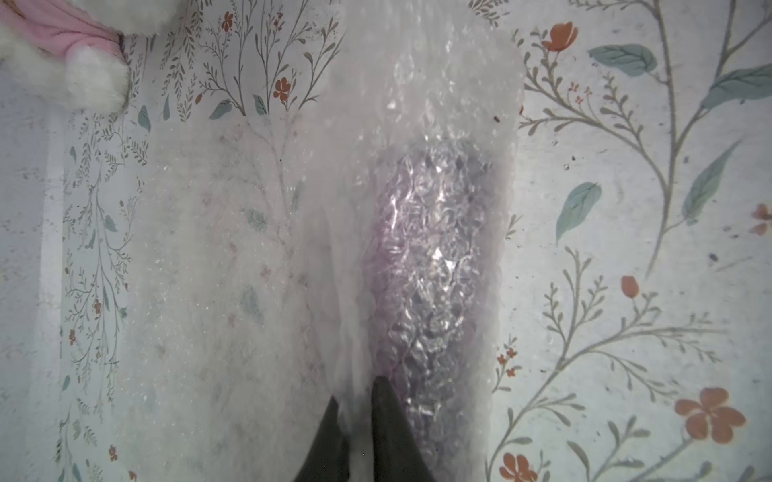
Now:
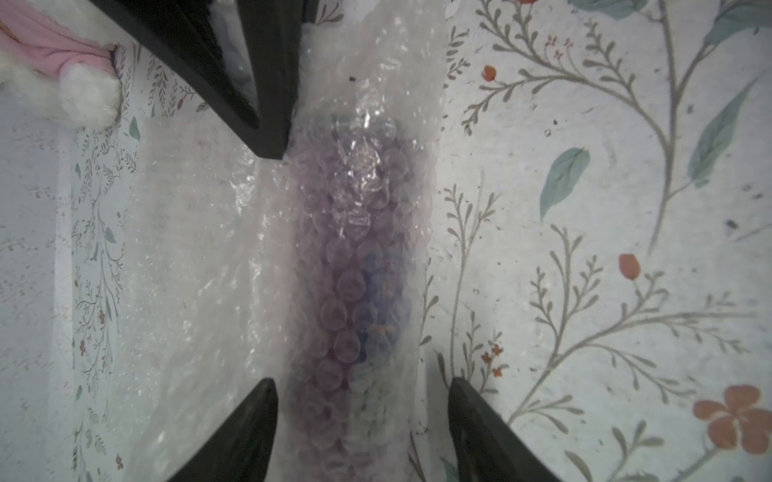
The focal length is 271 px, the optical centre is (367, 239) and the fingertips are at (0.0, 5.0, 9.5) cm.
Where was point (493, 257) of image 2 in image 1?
[512, 271]
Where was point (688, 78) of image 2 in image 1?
[686, 134]
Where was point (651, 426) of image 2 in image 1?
[640, 420]
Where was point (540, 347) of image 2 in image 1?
[550, 351]
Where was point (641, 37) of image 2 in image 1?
[650, 94]
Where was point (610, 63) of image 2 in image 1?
[622, 113]
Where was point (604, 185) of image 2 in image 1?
[612, 217]
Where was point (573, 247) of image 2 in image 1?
[583, 267]
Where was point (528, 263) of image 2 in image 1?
[543, 279]
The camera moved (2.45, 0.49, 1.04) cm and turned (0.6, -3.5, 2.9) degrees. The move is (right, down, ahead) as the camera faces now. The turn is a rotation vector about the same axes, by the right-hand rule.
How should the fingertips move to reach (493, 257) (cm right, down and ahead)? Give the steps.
Match in image 1: (512, 271)
Lens distortion: small
Corrected for the turn = (512, 271) rotated by (-0.6, 3.5, -2.9) degrees = (536, 267)
Shift in x = 536 - 493 = 43 px
Pixels from centre = 536 - 367 = 169 px
Depth = (focal length · move right - pixels from centre · move ahead) / shift = (271 · 2.45 - 169 · 1.04) / 43 = (663.95 - 175.76) / 43 = 488.19 / 43 = 11.4 cm
Right of the camera = (x - centre x) · depth / focal length = (493 - 367) · 11.4 / 271 = 5.3 cm
Down from the camera = (y - centre y) · depth / focal length = (257 - 239) · 11.4 / 271 = 0.8 cm
From the fingertips = (right, down, depth) - fingertips = (5.3, 0.8, 11.4) - (0.0, 5.0, 9.5) = (5.3, -4.2, 1.9) cm
Would the fingertips close on that exact spot? no
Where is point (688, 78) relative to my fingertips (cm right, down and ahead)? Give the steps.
Match in image 1: (686, 134)
Lens distortion: small, but non-square pixels can throw off triangulation
Depth ≈ 8.6 cm
Right of the camera ≈ 10.3 cm
Down from the camera ≈ -4.8 cm
From the fingertips = (right, down, depth) - fingertips = (10.3, -4.8, 8.6) - (0.0, 5.0, 9.5) = (10.3, -9.8, -0.9) cm
Would the fingertips close on that exact spot? no
